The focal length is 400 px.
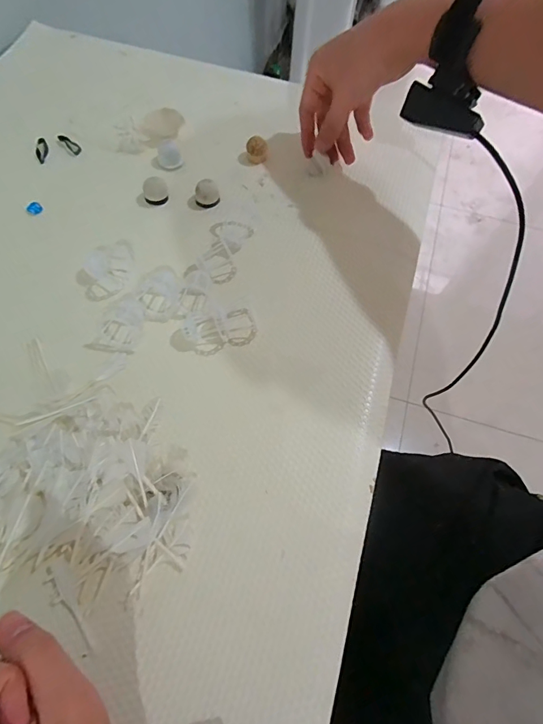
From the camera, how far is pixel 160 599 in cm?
29.5

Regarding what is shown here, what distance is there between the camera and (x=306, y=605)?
0.299m

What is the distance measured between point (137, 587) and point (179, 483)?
7.7cm

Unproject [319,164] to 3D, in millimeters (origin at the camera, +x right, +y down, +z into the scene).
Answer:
(56, -229, 470)

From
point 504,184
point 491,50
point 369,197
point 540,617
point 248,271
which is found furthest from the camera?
point 504,184

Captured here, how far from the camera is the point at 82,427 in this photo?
331 mm

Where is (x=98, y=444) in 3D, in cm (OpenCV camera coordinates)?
(-13.8, 6.6, 32.2)

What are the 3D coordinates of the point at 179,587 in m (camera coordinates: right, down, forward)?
(-0.068, 0.166, 0.297)

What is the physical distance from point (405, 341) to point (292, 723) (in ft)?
3.373

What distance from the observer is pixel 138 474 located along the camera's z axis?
319mm

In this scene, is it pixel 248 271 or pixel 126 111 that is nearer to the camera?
pixel 248 271

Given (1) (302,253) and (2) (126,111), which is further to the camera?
(2) (126,111)

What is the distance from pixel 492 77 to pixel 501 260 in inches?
50.53

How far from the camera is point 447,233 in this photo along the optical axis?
1412 mm

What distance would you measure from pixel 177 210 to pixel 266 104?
0.685 ft

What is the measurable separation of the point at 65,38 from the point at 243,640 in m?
0.755

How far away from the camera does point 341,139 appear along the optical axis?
0.455 metres

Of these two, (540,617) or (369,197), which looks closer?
(540,617)

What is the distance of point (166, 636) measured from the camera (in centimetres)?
28.6

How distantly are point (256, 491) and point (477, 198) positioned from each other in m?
1.534

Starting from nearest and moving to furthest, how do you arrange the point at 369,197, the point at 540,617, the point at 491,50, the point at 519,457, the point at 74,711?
the point at 74,711, the point at 540,617, the point at 491,50, the point at 369,197, the point at 519,457

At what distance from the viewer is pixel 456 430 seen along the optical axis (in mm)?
1110

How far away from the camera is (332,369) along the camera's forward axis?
1.238 feet
